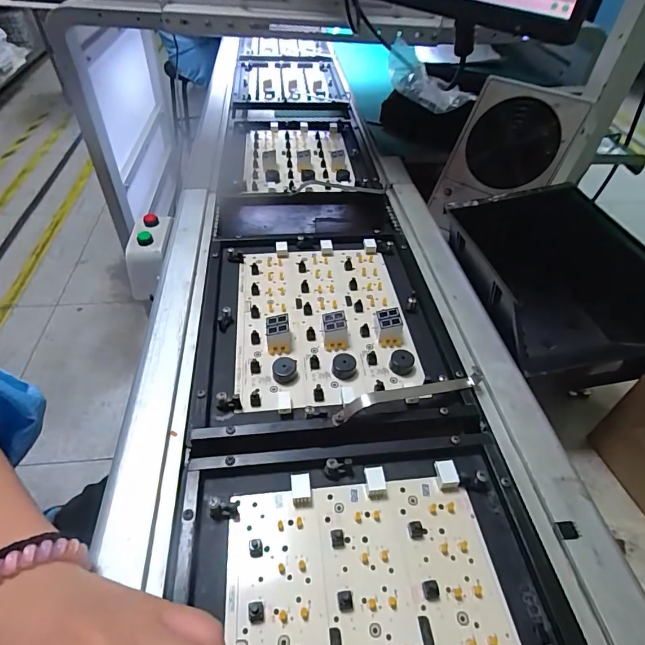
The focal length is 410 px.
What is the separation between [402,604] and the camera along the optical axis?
247 mm

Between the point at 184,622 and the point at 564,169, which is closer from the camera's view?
the point at 184,622

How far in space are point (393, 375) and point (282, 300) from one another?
143mm

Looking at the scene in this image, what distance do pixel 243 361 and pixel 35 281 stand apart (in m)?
1.592

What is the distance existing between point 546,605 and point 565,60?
1121 millimetres

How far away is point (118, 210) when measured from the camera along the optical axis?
3.336 feet

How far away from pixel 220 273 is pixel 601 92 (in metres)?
0.603

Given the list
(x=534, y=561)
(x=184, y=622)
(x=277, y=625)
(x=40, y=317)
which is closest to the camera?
(x=184, y=622)

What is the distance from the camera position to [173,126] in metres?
2.112

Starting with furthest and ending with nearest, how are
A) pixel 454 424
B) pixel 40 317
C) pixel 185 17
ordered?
1. pixel 40 317
2. pixel 185 17
3. pixel 454 424

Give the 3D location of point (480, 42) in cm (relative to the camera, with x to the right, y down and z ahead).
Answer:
(30.4, -54.1, 79.3)

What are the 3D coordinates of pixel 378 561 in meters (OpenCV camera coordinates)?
(0.035, 0.152, 0.263)

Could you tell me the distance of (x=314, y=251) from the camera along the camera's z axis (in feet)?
1.612

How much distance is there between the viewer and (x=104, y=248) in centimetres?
166.3

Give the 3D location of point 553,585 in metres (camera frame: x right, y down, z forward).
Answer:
(0.142, 0.161, 0.252)

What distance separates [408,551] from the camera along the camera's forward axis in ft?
0.877

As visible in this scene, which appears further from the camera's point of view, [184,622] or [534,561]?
[534,561]

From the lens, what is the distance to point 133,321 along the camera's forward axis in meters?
1.405

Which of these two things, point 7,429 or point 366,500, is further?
point 7,429

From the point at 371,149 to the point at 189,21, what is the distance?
1.301 feet

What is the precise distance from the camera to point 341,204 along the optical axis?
0.773 metres

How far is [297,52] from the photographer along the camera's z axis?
102.3 centimetres

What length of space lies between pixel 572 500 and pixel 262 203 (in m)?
0.642
